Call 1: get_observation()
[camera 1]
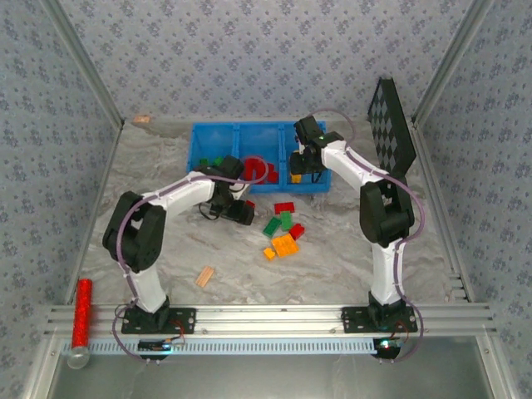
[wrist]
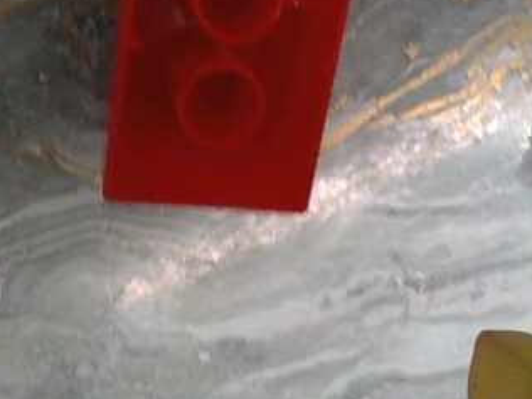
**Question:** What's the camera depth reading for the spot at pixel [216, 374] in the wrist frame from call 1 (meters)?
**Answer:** I'd estimate 0.143 m.

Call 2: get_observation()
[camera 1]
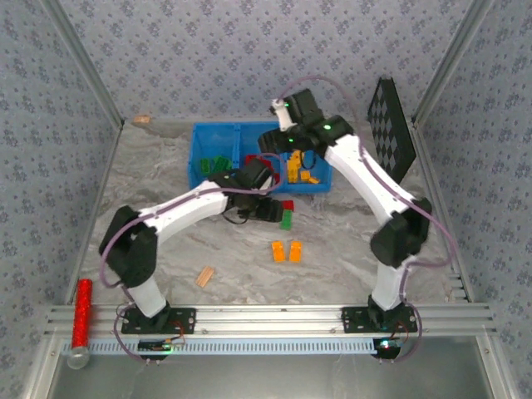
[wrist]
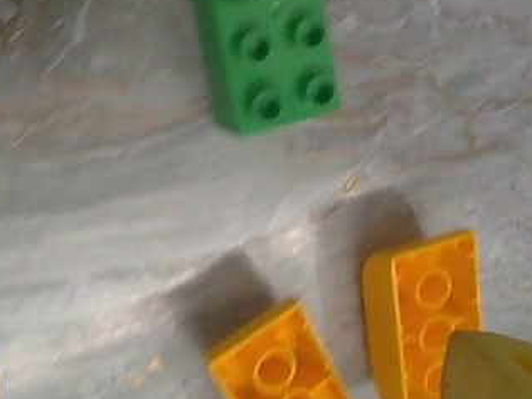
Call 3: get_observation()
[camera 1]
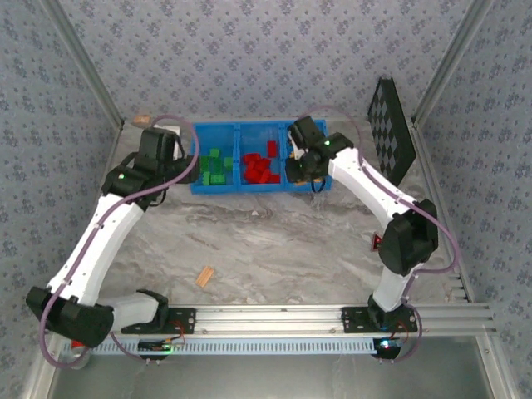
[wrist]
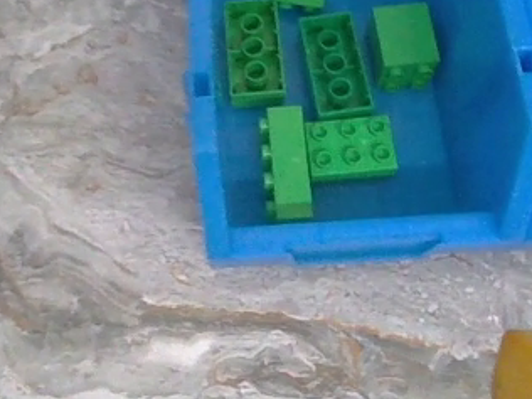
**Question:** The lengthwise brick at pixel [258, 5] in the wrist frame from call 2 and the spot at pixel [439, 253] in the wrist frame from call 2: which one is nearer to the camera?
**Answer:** The closer one is the lengthwise brick at pixel [258, 5] in the wrist frame from call 2.

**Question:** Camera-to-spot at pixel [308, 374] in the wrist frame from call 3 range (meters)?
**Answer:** I'd say 0.364 m.

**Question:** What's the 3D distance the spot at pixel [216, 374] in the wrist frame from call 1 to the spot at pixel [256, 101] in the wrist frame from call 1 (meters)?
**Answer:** I get 0.069 m.

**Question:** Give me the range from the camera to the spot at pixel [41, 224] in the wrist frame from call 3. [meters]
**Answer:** That's 0.383 m.

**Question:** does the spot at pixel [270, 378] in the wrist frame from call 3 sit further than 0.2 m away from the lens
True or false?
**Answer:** True.

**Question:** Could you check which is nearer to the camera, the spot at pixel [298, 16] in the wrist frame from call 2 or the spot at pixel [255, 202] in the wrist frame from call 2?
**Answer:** The spot at pixel [298, 16] in the wrist frame from call 2 is closer to the camera.

